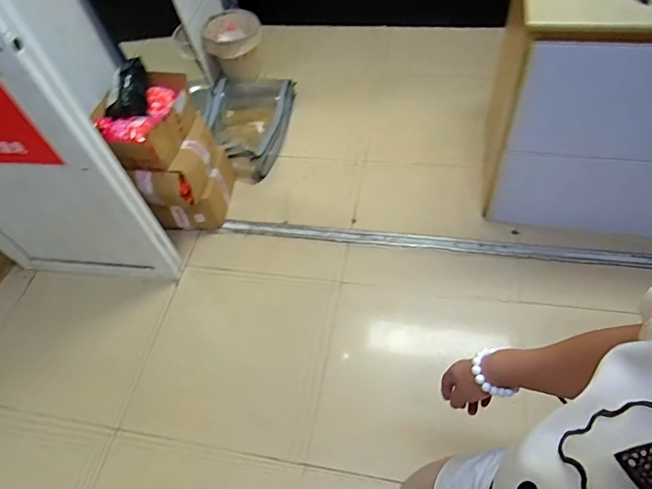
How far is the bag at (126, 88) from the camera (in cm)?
152.6
